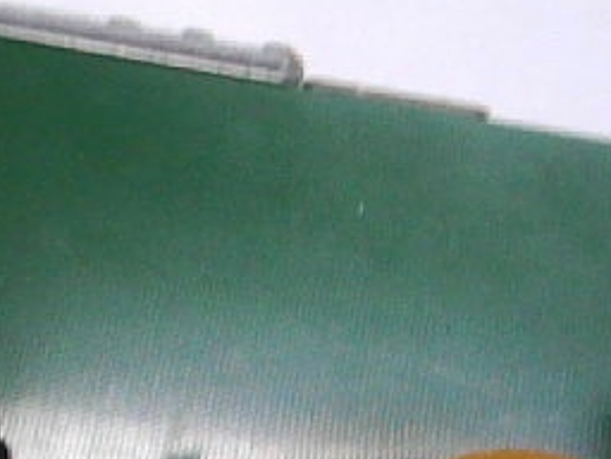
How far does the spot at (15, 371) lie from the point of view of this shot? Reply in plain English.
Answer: Its depth is about 0.197 m.
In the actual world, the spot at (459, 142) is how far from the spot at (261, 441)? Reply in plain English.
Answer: That's roughly 0.060 m.
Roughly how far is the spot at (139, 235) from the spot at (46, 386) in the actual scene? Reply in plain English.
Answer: Roughly 0.028 m in a straight line.
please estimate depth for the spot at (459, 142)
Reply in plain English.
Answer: The depth is 0.199 m.
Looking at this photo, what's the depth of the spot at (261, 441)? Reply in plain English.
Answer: Close to 0.192 m.
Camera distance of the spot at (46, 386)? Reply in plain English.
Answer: Estimated at 0.196 m.
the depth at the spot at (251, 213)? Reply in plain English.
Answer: About 0.199 m.
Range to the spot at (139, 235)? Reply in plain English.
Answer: Looks like 0.200 m.
